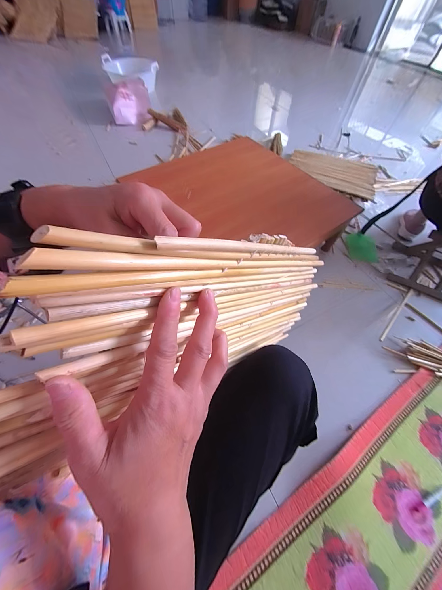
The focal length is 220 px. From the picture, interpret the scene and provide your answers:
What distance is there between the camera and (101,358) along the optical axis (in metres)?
0.150

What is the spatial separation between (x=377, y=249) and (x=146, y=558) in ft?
4.026

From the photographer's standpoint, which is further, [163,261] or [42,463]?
[42,463]

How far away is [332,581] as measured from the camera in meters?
0.462

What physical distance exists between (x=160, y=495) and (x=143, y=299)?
0.127 metres

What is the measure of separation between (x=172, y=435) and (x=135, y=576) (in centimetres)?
7.7

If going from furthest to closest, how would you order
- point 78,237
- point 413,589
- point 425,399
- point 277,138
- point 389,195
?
point 277,138 > point 389,195 > point 425,399 > point 413,589 > point 78,237

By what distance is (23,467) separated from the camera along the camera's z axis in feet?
0.564

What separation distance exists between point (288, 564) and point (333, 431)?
30.0 cm

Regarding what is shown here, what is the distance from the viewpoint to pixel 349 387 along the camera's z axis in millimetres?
700

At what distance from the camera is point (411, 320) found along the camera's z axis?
824 millimetres

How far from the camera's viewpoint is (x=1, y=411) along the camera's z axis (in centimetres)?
12.9

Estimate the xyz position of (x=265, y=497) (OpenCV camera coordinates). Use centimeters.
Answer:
(11.2, 51.4, 55.8)

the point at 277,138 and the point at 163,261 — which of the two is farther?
the point at 277,138

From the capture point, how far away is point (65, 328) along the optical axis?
0.118 m

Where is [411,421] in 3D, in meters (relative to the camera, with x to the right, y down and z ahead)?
(0.559, 0.370, 0.645)

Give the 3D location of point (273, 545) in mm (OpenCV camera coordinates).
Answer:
(117, 564, 495)

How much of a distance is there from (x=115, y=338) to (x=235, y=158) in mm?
1078

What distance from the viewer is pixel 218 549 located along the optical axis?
0.899 ft

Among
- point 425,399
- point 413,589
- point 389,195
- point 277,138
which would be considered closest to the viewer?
point 413,589

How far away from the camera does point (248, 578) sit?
0.469 meters

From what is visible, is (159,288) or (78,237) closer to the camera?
(78,237)

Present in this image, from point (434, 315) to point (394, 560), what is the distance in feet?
2.489
